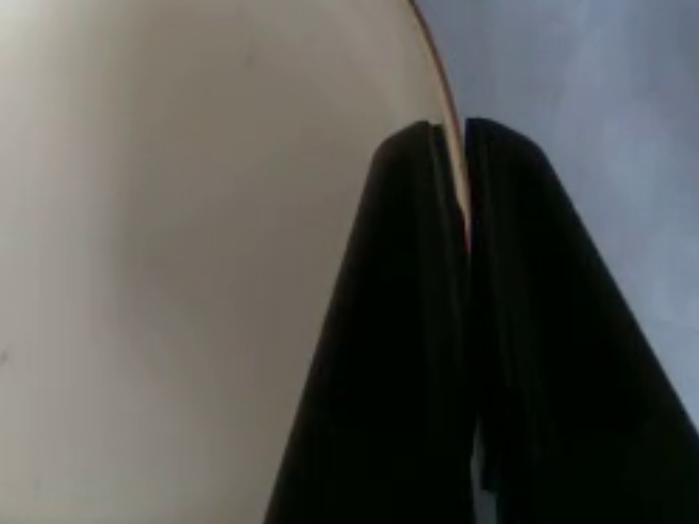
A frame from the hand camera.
Find the depth of point 613,204. (in cm) Answer: 66.2 cm
Where along the depth axis is point 128,311, counting from the camera, in cm? Answer: 16.0 cm
In this picture, how far from the camera is point 32,83, in cm? Answer: 16.3 cm
Estimate the distance from the camera to point 145,347. (in cm) Answer: 15.9 cm
the depth at point 162,480, in cm? Answer: 15.7 cm
Find the depth of point 49,125. (in cm) Answer: 16.3 cm
What depth would a depth sensor at the camera report for point 181,105, in cm? Answer: 15.6 cm
